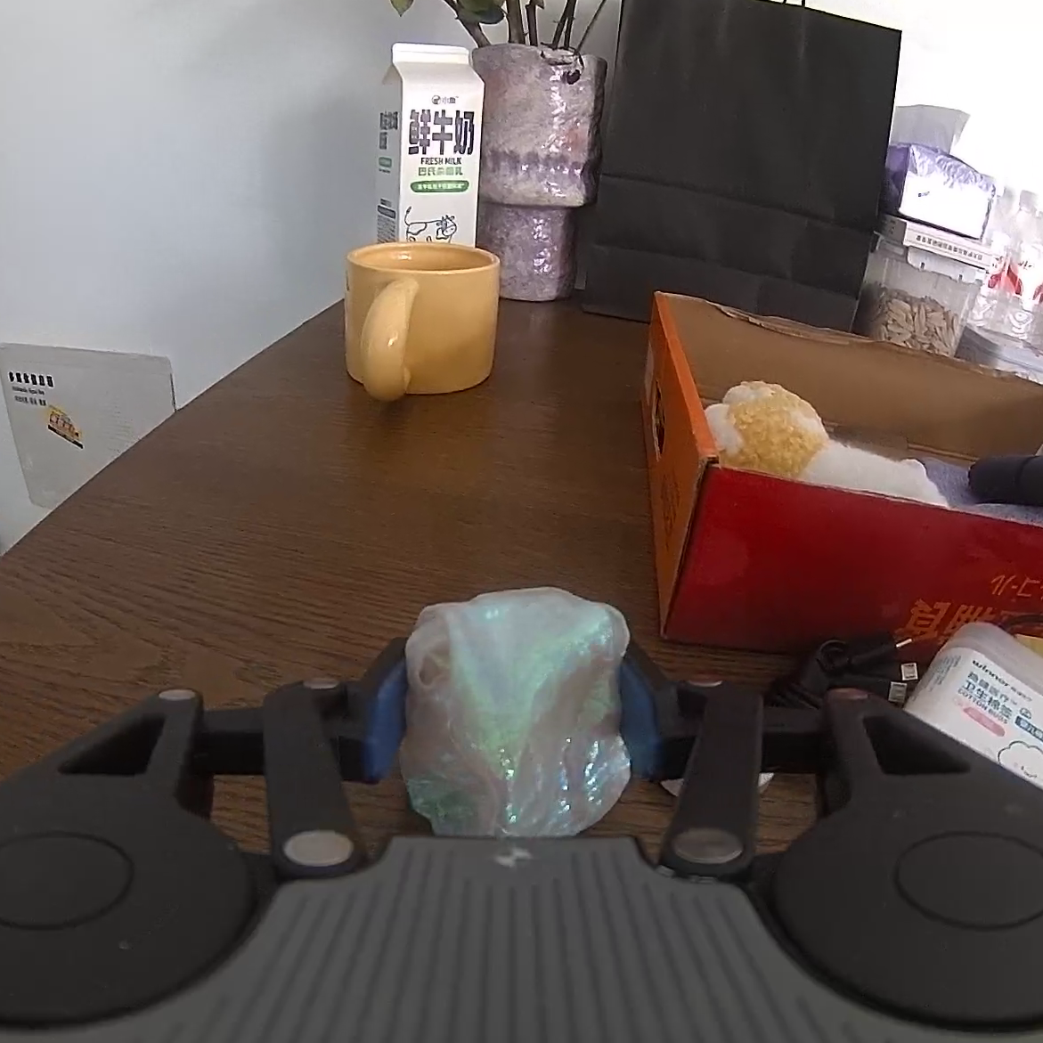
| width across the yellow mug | 9.1 cm |
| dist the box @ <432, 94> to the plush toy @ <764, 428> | 40.3 cm |
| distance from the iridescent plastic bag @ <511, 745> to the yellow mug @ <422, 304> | 28.9 cm |
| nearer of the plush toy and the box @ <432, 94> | the plush toy |
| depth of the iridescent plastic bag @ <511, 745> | 11.8 cm |
